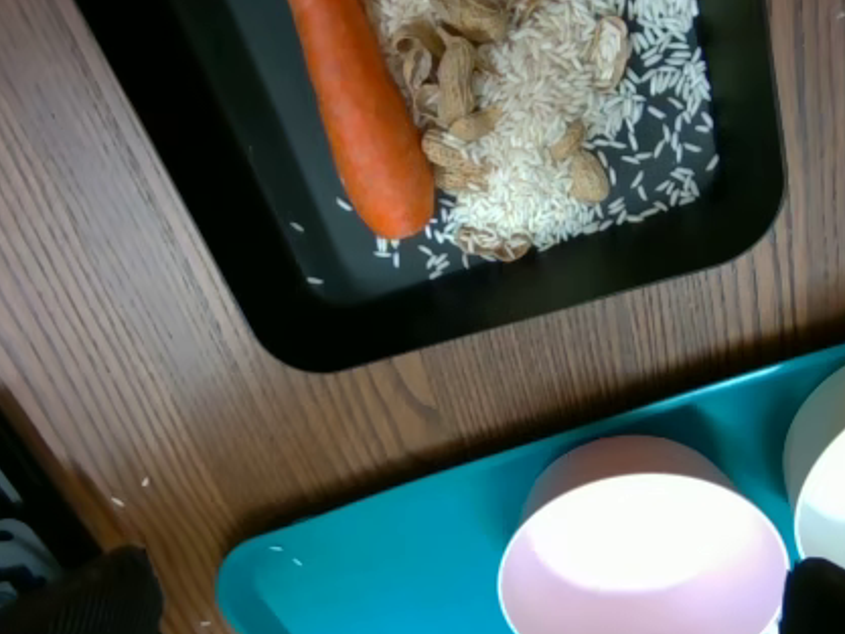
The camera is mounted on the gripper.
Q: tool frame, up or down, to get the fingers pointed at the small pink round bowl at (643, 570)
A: down
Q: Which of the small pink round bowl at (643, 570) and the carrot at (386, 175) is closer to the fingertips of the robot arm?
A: the carrot
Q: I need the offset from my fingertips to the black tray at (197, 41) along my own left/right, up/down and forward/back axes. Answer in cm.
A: left 9.5cm, up 6.8cm, forward 18.0cm
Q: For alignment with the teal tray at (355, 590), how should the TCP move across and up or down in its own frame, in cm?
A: left 6.2cm, down 19.6cm
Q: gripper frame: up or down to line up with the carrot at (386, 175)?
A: up
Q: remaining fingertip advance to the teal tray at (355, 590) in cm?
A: 18.6cm
